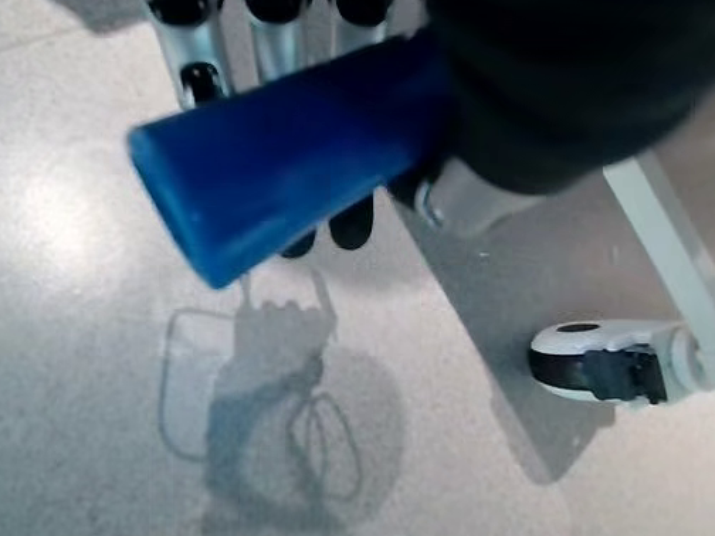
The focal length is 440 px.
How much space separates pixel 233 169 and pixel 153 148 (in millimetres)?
14

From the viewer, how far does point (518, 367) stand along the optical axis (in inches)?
19.00

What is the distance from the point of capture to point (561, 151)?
7.5 centimetres

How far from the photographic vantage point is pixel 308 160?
0.08 metres

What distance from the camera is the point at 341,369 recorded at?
41.5 centimetres

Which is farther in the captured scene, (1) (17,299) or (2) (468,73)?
(1) (17,299)

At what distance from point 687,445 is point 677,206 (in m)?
0.34

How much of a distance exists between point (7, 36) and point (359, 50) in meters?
0.44

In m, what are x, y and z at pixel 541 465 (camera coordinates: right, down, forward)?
(0.189, 0.204, 0.467)

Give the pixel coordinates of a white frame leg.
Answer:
(671, 258)

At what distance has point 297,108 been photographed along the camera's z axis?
8.5 cm

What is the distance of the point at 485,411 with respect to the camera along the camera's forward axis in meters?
0.46

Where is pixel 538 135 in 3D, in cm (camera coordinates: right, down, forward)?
(2.9, -2.2, 7.3)

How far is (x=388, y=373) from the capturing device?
43.0 cm

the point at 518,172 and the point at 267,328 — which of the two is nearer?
the point at 518,172

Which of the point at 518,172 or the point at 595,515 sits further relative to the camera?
the point at 595,515

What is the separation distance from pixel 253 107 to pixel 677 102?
68 millimetres

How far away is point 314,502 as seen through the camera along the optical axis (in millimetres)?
383

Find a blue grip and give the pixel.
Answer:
[290,163]

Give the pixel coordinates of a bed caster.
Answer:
(600, 362)
